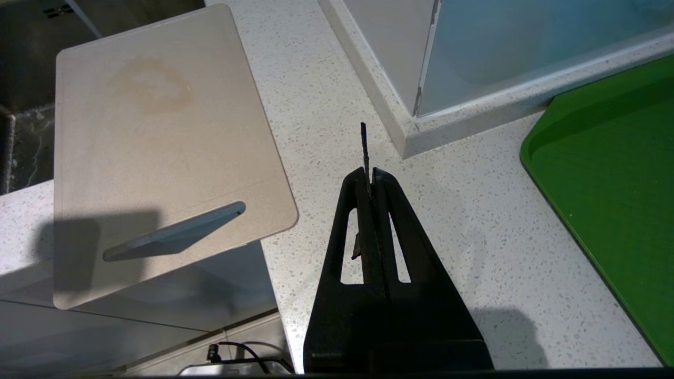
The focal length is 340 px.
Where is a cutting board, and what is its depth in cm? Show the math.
Position in the image: (171, 190)
Endpoints: (54, 183), (264, 113)
Apparent span = sqrt((264 - 54)^2 + (183 - 113)^2) = 221 px
Real span ≈ 24.7 cm
Distance from the camera = focal length * real span / apparent span = 340 * 24.7 / 221 = 38.0 cm
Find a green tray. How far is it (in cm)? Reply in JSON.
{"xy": [597, 146], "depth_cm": 37.1}
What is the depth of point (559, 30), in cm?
30.8
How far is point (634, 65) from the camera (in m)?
0.37
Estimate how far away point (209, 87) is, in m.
0.44
